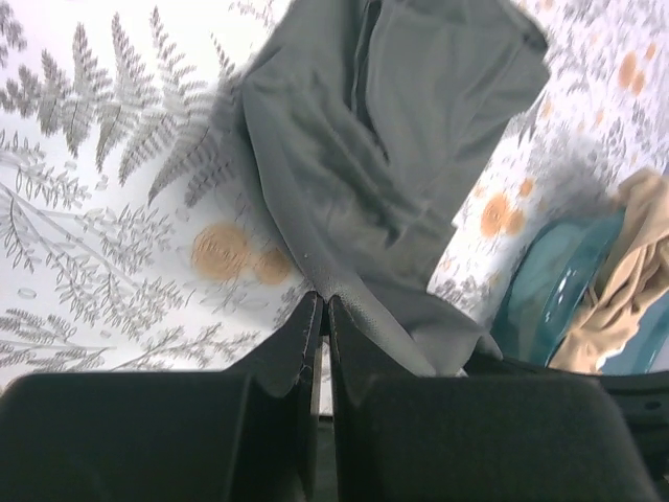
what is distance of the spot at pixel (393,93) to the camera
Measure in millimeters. 288
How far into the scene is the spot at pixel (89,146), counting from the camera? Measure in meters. 0.209
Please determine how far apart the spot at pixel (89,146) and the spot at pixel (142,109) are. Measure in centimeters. 3.4
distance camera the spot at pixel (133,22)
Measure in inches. 8.0
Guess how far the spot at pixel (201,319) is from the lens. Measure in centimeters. 27.3
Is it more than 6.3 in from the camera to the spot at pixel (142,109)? Yes.
